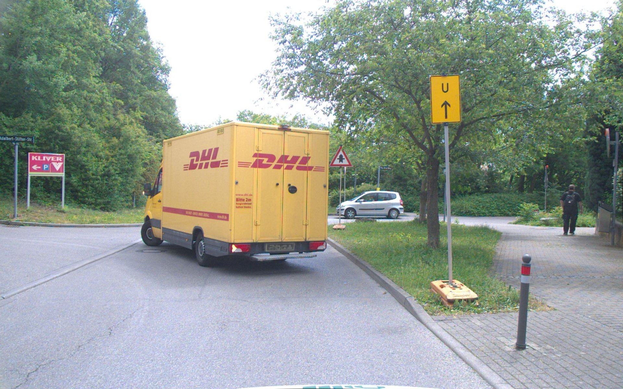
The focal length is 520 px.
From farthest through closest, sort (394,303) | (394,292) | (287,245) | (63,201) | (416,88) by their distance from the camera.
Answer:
(63,201), (416,88), (287,245), (394,292), (394,303)

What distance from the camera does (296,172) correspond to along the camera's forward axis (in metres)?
9.78

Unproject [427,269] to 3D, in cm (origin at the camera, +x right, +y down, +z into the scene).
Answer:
(188, 127, 889)

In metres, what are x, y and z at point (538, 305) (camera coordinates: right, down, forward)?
(2.89, 1.42, 6.83)

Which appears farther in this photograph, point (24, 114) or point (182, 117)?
point (182, 117)

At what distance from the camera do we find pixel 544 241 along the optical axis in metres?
16.1

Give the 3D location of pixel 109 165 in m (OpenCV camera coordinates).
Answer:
(-8.74, -1.05, 22.07)

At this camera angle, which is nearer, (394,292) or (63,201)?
(394,292)

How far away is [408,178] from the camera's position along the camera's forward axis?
3627cm

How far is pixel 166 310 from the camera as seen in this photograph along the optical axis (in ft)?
22.2

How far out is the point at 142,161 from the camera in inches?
970

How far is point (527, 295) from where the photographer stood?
23.3ft

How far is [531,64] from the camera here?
11.6 meters

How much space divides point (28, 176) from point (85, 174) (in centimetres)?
205

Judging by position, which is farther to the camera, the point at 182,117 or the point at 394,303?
the point at 182,117

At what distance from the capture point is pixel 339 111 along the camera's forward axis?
556 inches

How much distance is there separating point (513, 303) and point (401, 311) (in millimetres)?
1471

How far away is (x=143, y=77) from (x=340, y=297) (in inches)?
1064

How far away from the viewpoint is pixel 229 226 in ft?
30.4

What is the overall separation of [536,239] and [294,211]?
10.2 metres

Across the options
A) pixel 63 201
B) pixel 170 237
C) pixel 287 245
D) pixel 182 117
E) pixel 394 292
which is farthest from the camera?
pixel 182 117

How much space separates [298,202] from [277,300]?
2739 mm

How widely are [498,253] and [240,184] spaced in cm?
697
